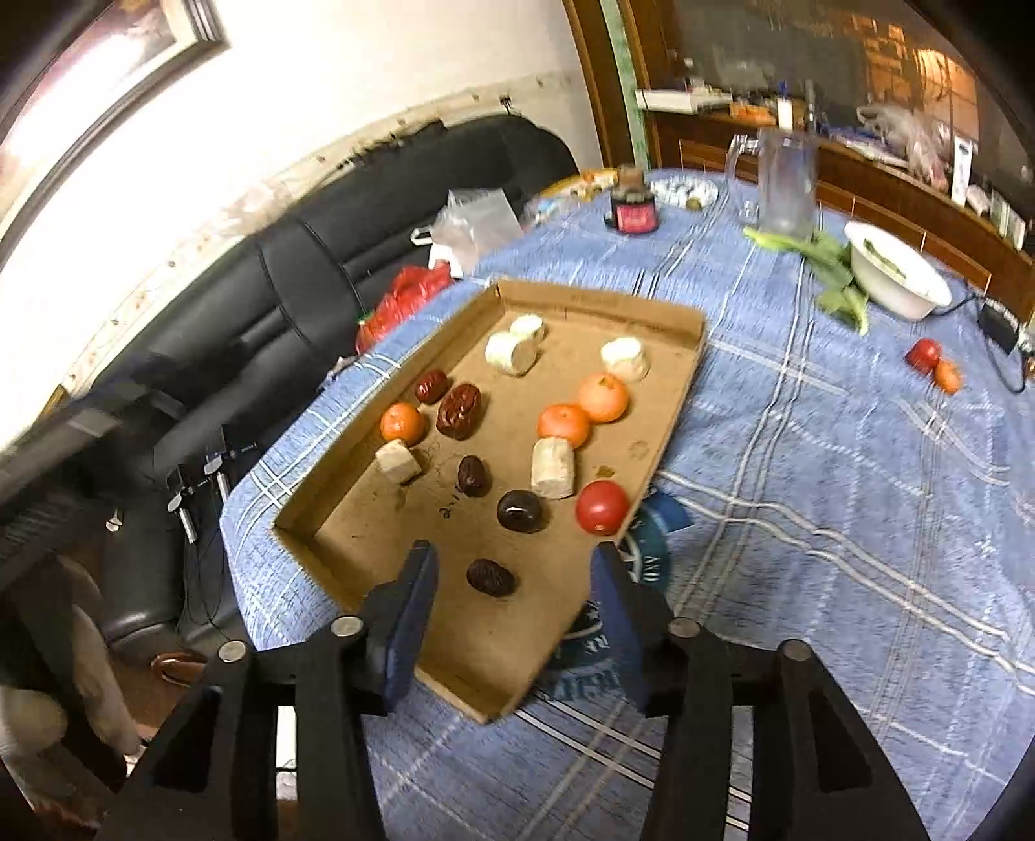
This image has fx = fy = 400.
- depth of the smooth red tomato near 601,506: 21 centimetres
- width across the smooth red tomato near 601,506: 3 centimetres
